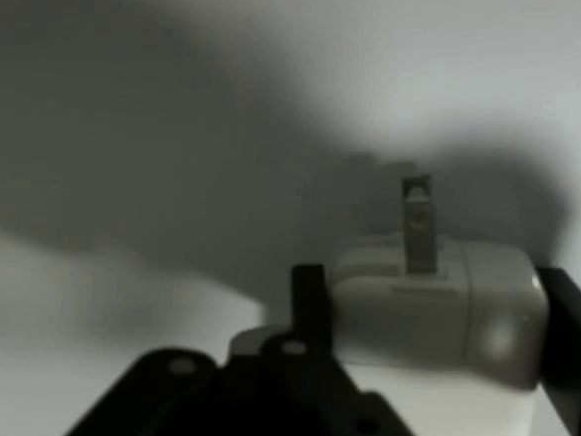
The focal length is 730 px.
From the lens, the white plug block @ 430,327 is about six inches away.
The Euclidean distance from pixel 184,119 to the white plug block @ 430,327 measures three inches.
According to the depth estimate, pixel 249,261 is seven inches from the camera.
